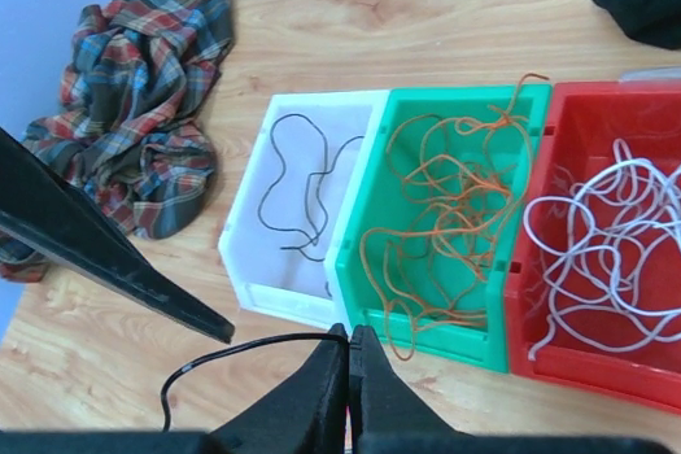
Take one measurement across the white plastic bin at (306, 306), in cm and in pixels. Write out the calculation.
True span: about 18.4 cm
Edge pixels: (276, 315), (317, 93)
Apparent span = sqrt((317 - 276)^2 + (315 - 93)^2) = 226 px
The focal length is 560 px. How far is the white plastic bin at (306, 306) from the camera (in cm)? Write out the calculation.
Depth = focal length * true span / apparent span = 560 * 18.4 / 226 = 45.6 cm
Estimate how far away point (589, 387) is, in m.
0.324
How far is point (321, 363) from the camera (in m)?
0.111
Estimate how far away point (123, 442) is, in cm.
3.3
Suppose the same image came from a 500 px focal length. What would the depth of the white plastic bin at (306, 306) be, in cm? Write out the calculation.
Depth = focal length * true span / apparent span = 500 * 18.4 / 226 = 40.7 cm
